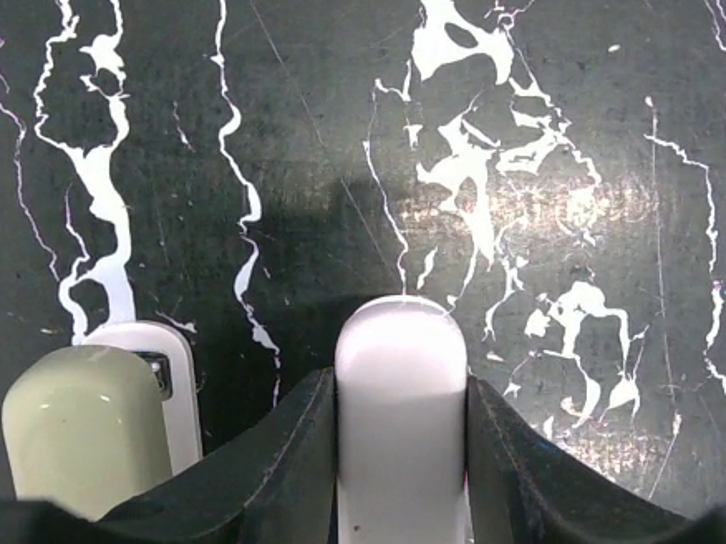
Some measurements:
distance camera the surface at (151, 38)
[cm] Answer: around 17.8 cm
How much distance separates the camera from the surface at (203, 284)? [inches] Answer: around 7.1 in
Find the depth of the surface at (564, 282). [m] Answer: around 0.183 m
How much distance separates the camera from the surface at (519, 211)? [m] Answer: around 0.181 m
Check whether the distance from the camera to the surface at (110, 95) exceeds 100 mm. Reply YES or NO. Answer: YES
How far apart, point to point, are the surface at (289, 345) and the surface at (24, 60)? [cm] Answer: around 10.1 cm
